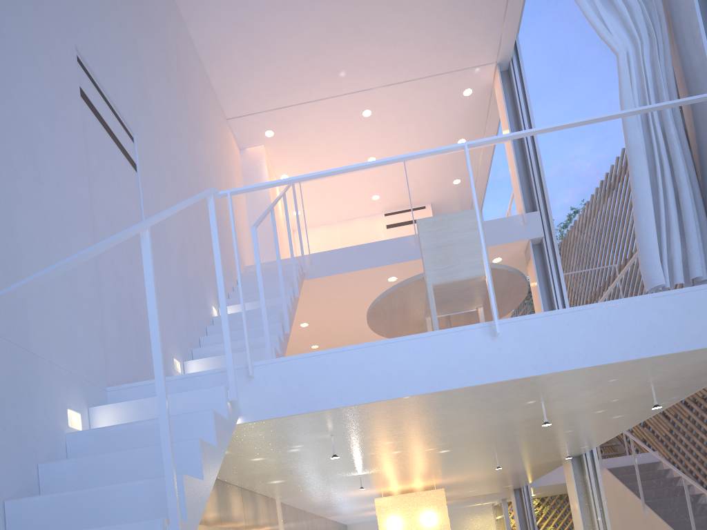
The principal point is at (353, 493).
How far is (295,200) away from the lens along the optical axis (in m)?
3.48

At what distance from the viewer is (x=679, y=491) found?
184 inches

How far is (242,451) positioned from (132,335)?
51 cm

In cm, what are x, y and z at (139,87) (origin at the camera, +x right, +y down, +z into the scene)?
(-83, -157, 219)

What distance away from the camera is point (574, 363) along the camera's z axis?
1466 mm

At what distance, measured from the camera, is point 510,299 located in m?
2.17

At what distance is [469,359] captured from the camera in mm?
1495

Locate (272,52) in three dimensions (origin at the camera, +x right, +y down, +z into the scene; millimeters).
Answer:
(-464, -2522, 3246)

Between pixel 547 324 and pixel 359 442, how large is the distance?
30.3 inches

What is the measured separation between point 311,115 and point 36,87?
2.76 meters

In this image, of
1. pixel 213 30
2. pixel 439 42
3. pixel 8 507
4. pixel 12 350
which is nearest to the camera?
pixel 8 507

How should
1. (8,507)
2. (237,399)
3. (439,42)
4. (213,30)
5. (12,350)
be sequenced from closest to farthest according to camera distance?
(8,507), (12,350), (237,399), (213,30), (439,42)

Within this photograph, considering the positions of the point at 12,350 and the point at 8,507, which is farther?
the point at 12,350

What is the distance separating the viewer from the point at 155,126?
2.31 m

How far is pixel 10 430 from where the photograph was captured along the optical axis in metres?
1.16

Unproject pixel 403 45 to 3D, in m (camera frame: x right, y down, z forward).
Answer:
(0.29, -2.62, 3.32)

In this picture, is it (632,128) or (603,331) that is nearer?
(603,331)

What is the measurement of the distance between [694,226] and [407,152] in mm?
3261

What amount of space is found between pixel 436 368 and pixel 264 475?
117 centimetres

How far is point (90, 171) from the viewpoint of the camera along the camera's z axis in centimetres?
170

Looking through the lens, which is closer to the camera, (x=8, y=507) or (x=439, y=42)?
(x=8, y=507)

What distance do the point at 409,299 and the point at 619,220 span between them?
4515 millimetres

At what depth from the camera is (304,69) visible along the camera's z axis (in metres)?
3.39
